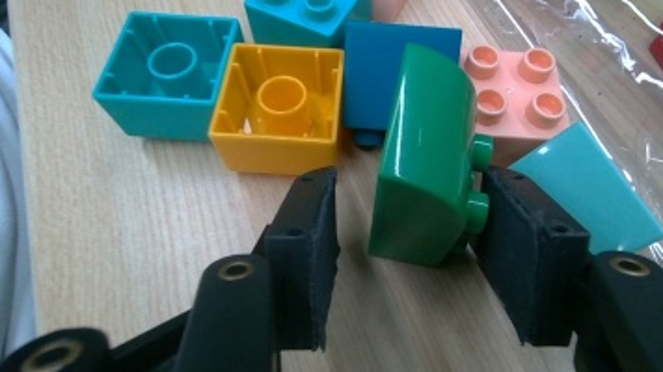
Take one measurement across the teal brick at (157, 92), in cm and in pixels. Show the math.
Real span ~ 3.7 cm
Edges: (142, 137), (184, 16)
Apparent span = sqrt((184 - 142)**2 + (137 - 16)**2) = 128 px
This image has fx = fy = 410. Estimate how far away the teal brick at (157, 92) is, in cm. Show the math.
Distance from the camera = focal length * real span / apparent span = 410 * 3.7 / 128 = 11.9 cm
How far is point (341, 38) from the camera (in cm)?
12.9
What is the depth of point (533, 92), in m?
0.116
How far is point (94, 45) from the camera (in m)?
0.140
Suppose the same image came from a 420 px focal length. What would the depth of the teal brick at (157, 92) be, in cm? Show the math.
Distance from the camera = focal length * real span / apparent span = 420 * 3.7 / 128 = 12.1 cm
